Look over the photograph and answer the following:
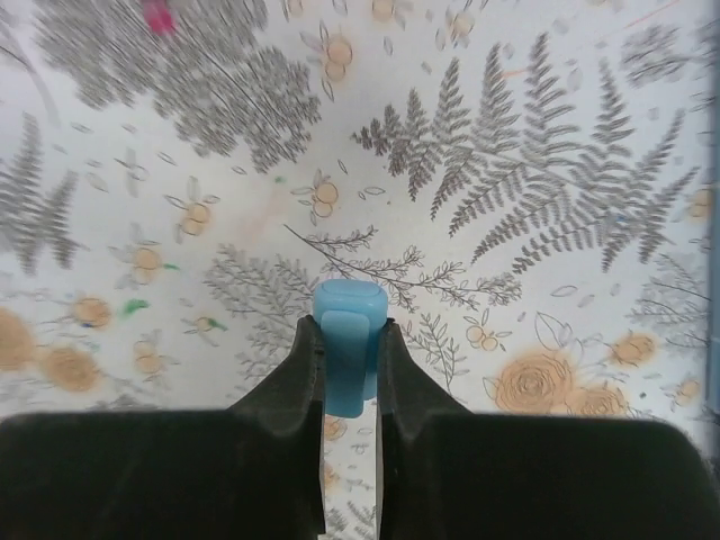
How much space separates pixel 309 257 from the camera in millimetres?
215

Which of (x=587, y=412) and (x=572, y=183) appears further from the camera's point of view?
(x=587, y=412)

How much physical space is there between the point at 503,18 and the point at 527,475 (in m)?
0.195

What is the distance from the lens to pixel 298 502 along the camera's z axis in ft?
0.208

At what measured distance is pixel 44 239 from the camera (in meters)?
0.210

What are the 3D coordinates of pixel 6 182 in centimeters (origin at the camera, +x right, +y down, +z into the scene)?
(-16.3, -4.2, 20.1)

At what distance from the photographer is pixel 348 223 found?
8.23 inches

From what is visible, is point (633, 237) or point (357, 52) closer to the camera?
point (357, 52)

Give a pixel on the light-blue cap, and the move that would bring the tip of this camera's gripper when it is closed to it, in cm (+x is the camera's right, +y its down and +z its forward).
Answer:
(347, 326), offset (-0.3, -0.4, -1.7)

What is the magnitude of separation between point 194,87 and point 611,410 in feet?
0.892

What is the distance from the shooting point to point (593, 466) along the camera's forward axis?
0.032 m

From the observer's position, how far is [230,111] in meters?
0.191

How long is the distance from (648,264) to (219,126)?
215 mm

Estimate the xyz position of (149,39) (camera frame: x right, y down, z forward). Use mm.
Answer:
(-87, -97, 181)

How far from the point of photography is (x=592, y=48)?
0.601 feet

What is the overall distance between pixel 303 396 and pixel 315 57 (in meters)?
0.151

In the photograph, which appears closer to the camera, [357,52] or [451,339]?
[357,52]

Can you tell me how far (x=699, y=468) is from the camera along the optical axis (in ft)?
0.105
